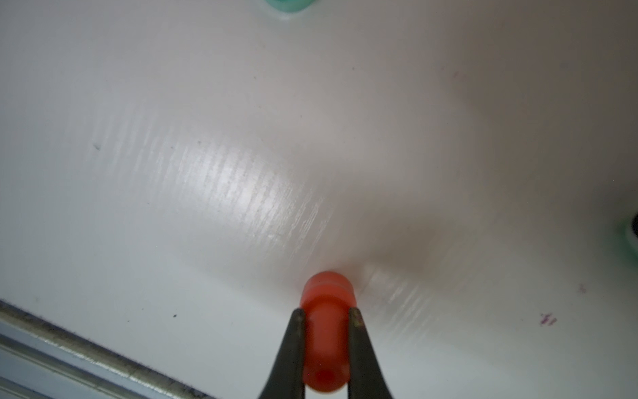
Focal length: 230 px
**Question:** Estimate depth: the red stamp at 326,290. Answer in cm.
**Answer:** about 9.2 cm

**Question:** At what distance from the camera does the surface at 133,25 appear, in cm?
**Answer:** about 8.2 cm

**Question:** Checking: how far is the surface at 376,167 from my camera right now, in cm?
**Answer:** about 9.4 cm

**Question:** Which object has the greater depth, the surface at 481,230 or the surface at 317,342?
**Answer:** the surface at 481,230

